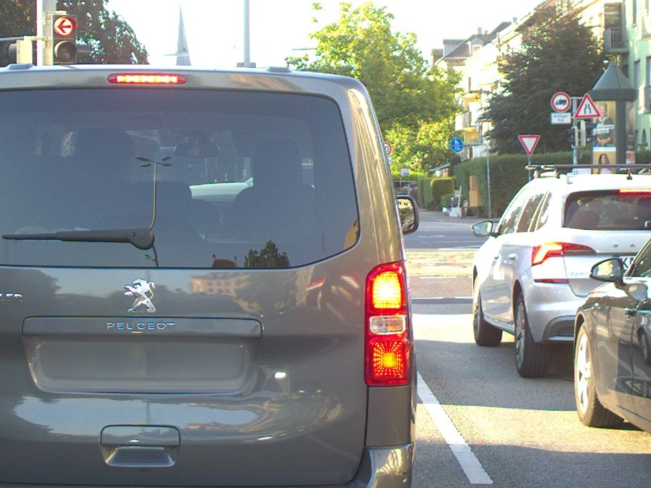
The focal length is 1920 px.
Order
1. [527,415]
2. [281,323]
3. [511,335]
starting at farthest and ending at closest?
[511,335] → [527,415] → [281,323]

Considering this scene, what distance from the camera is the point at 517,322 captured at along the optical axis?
15.7 meters

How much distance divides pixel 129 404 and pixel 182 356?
233mm

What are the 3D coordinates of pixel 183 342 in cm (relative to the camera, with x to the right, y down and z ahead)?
(-46, 32, 626)

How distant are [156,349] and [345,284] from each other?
647 millimetres

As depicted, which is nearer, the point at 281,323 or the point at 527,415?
the point at 281,323

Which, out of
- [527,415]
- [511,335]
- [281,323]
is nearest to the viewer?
[281,323]

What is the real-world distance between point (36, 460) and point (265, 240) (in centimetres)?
104

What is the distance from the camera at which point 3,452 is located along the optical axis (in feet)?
20.6

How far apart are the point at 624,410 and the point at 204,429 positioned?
17.3 ft

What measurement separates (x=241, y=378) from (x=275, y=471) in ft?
1.05

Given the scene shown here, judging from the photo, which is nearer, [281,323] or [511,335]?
[281,323]

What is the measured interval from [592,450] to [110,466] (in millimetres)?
5287

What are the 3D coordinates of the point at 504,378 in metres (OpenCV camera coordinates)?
(1.37, 1.03, 14.83)

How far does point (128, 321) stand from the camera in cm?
623

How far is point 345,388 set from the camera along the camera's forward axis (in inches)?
248

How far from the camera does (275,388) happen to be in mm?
6293

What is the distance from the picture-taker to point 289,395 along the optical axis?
6310mm

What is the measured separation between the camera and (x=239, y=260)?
624cm

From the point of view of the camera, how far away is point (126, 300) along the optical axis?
20.5 ft

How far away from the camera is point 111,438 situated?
6.25m

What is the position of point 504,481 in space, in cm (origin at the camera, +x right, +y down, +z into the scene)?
(90, 119, 976)
